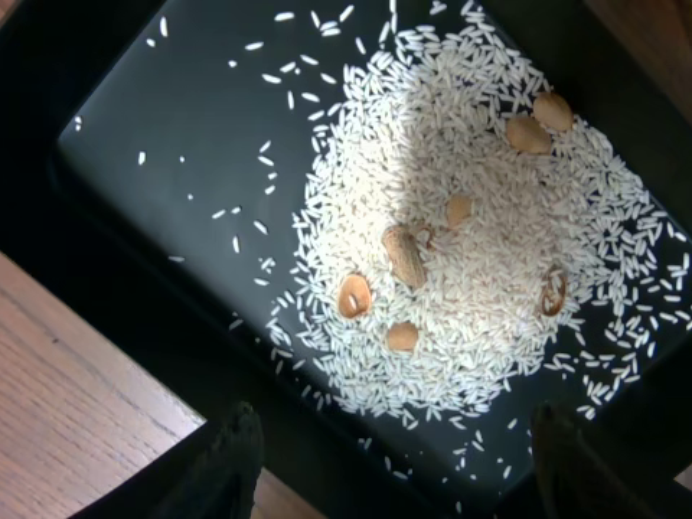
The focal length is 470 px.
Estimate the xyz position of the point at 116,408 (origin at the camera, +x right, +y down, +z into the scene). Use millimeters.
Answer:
(-104, 68, 224)

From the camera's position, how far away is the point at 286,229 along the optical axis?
0.643 feet

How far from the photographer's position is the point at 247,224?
0.20 metres

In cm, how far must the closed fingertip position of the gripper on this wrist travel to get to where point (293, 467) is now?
10.3

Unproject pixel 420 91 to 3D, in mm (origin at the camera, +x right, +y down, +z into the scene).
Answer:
(29, -65, 180)

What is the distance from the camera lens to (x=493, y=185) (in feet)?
0.60

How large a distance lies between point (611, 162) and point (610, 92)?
3.3 centimetres

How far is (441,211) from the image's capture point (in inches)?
7.31

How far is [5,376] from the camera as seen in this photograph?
0.738 feet

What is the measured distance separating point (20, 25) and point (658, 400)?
0.878 feet

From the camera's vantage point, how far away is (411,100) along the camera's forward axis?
0.593 ft

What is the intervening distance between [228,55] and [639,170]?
168 mm

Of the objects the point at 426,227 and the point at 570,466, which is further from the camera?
the point at 426,227

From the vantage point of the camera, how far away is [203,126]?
191mm

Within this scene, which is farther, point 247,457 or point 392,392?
point 392,392

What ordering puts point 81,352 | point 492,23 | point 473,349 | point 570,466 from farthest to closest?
point 81,352, point 473,349, point 492,23, point 570,466

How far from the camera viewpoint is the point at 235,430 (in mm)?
85

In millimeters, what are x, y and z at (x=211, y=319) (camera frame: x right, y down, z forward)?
(-57, 26, 207)

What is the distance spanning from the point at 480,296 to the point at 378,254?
1.82 inches

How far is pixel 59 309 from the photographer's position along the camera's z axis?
215 mm

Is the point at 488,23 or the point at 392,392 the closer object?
the point at 488,23

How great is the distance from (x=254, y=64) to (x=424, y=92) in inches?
2.62

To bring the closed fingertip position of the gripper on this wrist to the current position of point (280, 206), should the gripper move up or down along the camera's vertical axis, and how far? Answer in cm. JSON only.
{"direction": "up", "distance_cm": 5.5}

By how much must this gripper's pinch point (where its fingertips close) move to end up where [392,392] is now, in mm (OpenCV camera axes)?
(12, 25, 112)

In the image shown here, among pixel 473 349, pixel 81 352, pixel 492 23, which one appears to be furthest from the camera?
pixel 81 352

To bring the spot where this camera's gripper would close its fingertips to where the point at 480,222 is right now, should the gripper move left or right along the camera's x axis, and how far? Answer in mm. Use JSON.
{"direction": "right", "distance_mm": 46}
